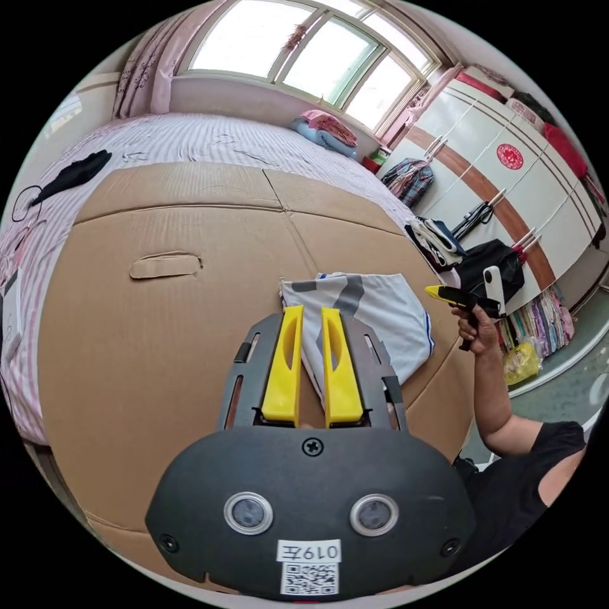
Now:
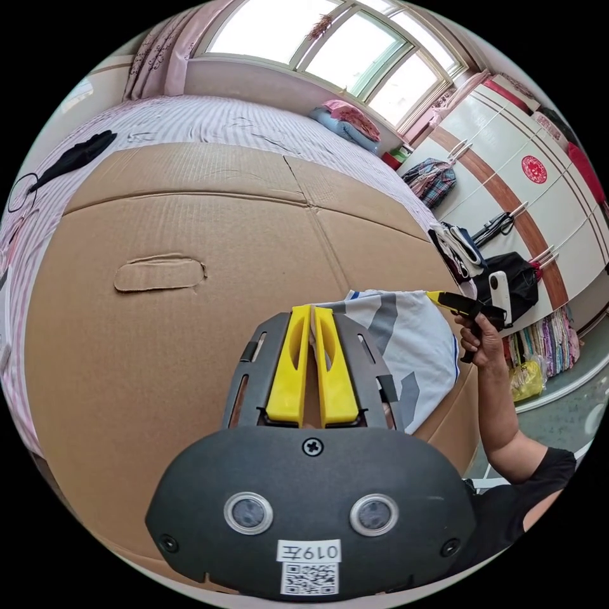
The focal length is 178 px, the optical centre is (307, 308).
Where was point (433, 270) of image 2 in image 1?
[408, 261]
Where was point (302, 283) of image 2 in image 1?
[278, 270]
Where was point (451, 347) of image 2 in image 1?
[423, 322]
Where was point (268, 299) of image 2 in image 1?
[250, 281]
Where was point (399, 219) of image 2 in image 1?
[372, 217]
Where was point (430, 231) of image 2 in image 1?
[406, 227]
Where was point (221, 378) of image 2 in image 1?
[214, 338]
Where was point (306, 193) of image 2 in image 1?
[282, 200]
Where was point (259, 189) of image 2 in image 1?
[242, 200]
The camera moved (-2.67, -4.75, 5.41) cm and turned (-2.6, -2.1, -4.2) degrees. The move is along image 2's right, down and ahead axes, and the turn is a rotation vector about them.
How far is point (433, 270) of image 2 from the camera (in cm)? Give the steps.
Same point in image 1: (408, 261)
Lens distortion: too large to triangulate
Estimated depth ≈ 52.5 cm
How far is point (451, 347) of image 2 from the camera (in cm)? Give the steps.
Same point in image 1: (423, 322)
Lens distortion: too large to triangulate
Estimated depth ≈ 30.1 cm
